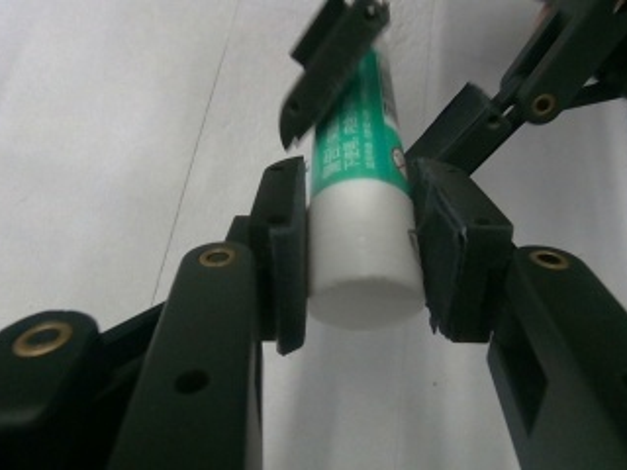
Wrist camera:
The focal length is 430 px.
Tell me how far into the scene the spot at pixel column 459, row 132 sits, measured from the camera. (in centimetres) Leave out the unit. 10.8
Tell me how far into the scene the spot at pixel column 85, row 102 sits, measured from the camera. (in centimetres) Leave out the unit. 17.1
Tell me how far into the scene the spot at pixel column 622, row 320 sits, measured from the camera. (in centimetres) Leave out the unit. 6.0
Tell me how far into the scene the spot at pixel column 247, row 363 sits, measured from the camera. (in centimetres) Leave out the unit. 5.6
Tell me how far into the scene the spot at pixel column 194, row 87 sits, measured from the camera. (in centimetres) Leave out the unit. 18.0
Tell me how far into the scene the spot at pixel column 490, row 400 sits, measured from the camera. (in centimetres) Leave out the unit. 15.3
